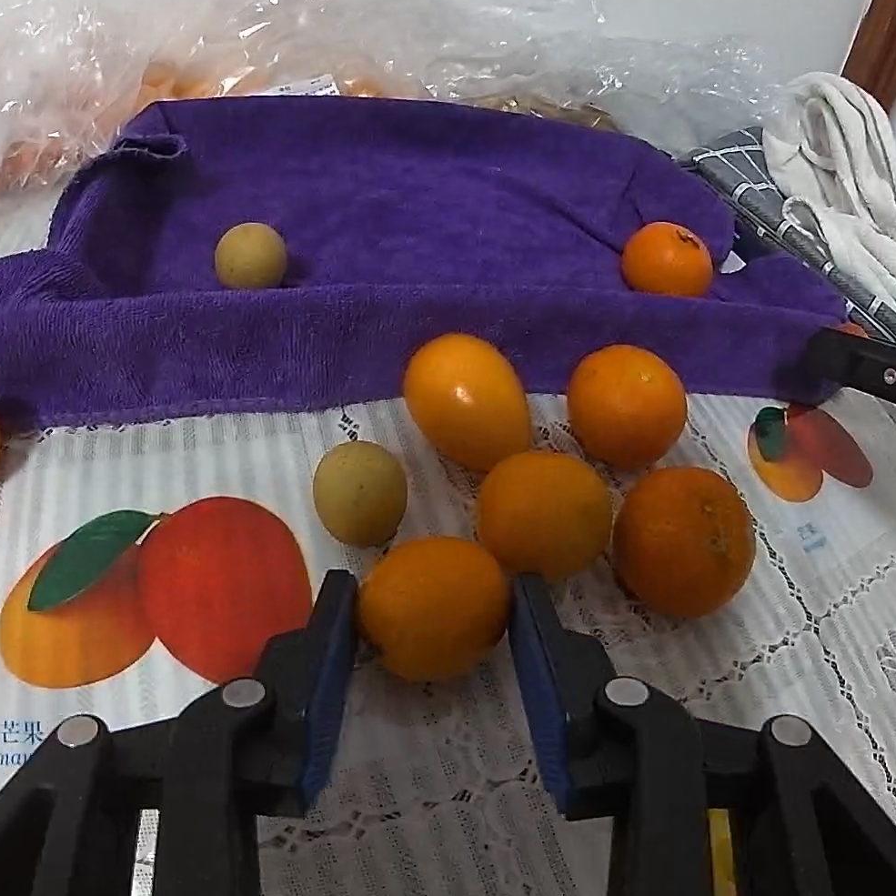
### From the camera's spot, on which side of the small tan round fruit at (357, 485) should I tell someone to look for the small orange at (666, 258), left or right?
right

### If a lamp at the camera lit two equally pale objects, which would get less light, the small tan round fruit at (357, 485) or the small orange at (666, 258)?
the small orange

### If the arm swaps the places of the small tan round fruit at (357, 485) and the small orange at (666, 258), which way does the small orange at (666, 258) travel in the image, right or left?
left

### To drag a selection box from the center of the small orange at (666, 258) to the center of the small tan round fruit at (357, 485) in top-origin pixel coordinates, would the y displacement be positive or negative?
positive

